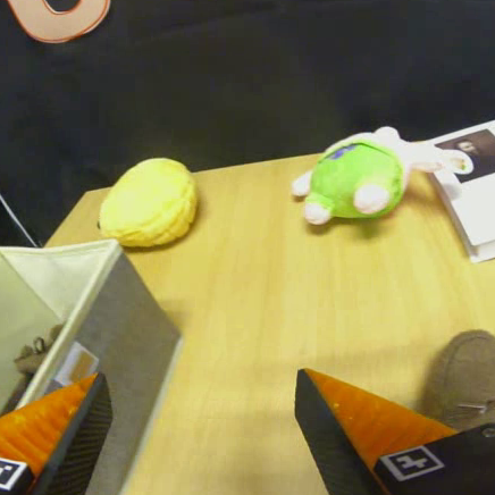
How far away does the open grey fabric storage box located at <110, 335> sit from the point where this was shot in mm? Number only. 293
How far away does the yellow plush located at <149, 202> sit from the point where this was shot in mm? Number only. 539
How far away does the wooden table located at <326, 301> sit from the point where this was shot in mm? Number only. 395
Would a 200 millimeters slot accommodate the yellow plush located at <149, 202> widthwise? yes
